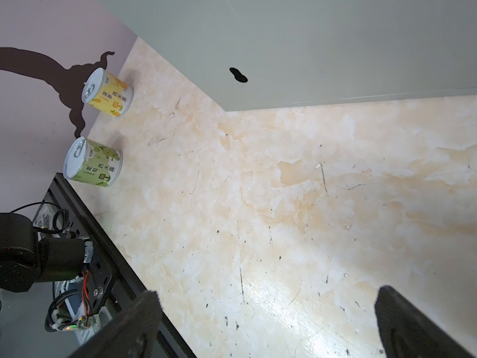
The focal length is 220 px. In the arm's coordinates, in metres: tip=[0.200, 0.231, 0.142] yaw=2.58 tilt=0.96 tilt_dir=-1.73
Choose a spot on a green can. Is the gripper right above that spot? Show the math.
Green can: at (93, 164)
Spot straight below the gripper: (336, 283)
Offset right in the picture ≈ -0.390 m
Offset up in the picture ≈ 0.174 m
Picture right, in the arm's axes = (cos(yaw), sin(yaw)) = (cos(2.58), sin(2.58)) = (-0.846, 0.533)
Picture up, in the arm's axes = (-sin(yaw), cos(yaw)) = (-0.533, -0.846)
Move = offset right × picture right + offset up × picture up = -0.390 × (-0.846, 0.533) + 0.174 × (-0.533, -0.846) = (0.237, -0.355) m
Target = tip + move = (0.200, 0.231) + (0.237, -0.355) = (0.437, -0.124) m
Distance to move = √(0.237² + (-0.355)²) = 0.427 m
Lined up (within 0.02 m)? 0.427 ≥ 0.02, so no
